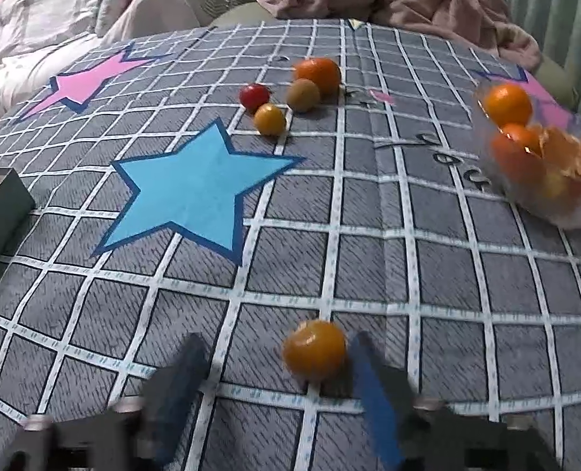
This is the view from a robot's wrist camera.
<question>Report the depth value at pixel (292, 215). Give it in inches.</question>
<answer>Approximately 6.7 inches.</answer>
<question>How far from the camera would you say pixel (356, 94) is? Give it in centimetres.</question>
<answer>Roughly 26.1 centimetres from the viewpoint.</answer>
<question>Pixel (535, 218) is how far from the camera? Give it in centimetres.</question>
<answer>It's roughly 17.0 centimetres from the lens.</answer>
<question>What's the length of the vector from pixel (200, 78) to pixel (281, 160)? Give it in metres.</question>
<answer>I get 0.171 metres.</answer>
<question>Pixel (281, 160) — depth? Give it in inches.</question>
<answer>8.0 inches from the camera.</answer>
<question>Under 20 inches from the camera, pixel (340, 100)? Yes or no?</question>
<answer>Yes</answer>
